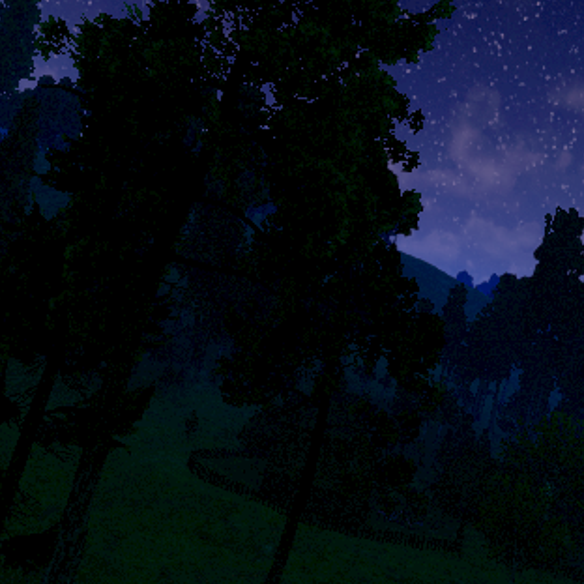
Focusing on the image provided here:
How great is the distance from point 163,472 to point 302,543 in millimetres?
15940

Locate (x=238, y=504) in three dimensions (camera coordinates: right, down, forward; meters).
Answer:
(-4.80, 19.10, 61.65)

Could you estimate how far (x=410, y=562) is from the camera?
61.7m

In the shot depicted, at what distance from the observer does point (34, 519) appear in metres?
51.4

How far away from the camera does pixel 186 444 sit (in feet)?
275

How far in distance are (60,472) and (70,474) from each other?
0.88 meters

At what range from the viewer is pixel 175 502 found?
59612 millimetres

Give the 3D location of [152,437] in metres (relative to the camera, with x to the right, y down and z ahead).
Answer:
(-17.71, 17.54, 83.21)

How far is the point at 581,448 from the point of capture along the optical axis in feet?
222

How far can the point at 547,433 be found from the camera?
218ft

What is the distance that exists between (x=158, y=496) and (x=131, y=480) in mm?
4742

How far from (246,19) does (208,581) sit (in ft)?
135

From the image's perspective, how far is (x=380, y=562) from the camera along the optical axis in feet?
197

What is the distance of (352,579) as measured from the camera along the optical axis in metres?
55.6

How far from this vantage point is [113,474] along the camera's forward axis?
214ft

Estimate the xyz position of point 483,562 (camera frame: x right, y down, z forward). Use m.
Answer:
(20.02, 26.82, 67.15)
